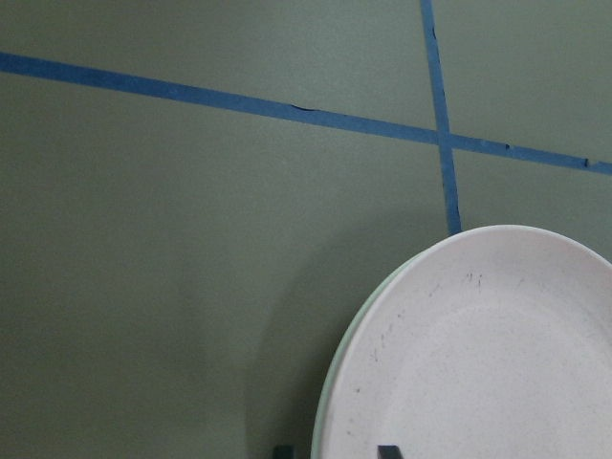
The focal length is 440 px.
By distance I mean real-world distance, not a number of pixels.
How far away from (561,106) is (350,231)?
0.214 meters

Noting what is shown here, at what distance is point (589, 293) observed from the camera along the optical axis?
0.253 meters

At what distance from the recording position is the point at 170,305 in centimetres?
20.8

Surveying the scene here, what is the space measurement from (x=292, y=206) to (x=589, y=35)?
0.318 meters

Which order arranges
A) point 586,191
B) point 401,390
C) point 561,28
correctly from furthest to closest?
point 561,28, point 586,191, point 401,390

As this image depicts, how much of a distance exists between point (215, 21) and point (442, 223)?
18.0cm

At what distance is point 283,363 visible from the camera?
21.8 cm

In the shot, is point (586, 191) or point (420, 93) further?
point (586, 191)

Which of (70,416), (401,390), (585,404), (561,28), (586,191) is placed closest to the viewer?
(70,416)

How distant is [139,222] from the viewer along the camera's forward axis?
0.700 feet

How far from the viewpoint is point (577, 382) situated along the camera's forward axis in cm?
25.3

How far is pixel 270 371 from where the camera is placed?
21.5cm

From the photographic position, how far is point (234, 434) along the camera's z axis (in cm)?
20.2

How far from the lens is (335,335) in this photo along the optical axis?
23.1 cm

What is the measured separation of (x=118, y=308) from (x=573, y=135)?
332mm

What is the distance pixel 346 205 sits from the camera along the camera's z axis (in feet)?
0.833

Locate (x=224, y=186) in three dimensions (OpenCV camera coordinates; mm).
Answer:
(-43, -24, 233)

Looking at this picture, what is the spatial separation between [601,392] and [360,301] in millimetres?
153

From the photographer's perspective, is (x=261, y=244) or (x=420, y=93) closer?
(x=261, y=244)

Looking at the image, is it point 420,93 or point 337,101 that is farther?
point 420,93

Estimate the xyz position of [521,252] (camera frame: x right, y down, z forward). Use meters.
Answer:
(0.116, 0.011, 0.240)

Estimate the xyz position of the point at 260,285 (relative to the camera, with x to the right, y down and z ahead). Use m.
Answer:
(-0.023, 0.027, 0.225)
